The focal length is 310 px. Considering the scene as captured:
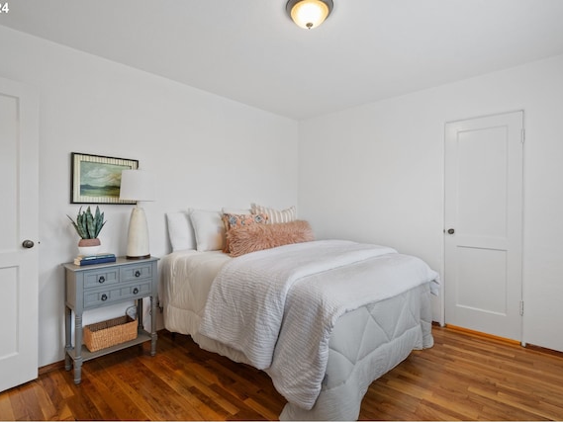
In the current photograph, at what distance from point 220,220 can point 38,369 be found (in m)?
1.74

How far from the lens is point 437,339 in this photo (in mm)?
2852

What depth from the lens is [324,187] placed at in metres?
4.15

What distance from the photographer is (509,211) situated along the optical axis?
2.79 metres

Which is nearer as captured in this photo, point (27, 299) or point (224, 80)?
point (27, 299)

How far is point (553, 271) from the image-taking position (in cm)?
259

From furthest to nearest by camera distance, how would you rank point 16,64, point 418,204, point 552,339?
point 418,204
point 552,339
point 16,64

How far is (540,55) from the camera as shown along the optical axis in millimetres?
2553

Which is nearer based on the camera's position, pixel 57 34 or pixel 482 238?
pixel 57 34

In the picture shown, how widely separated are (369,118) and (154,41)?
240 centimetres

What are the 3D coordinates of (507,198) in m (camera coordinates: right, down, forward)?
(2.01, -0.11, 2.81)

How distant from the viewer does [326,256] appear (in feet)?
7.73

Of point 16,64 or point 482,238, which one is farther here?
point 482,238

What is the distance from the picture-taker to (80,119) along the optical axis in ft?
8.06

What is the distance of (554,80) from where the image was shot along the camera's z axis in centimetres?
257

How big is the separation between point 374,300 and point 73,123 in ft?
8.33

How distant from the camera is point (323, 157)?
4159 millimetres

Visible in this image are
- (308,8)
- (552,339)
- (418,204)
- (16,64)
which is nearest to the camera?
(308,8)

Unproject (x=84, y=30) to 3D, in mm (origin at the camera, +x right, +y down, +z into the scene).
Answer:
(-1356, -1247, 2156)

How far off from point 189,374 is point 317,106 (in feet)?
10.1

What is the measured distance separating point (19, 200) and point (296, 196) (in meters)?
3.11

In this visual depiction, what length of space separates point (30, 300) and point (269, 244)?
173 cm

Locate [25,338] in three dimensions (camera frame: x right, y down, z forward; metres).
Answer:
(-1.69, 0.84, 2.07)
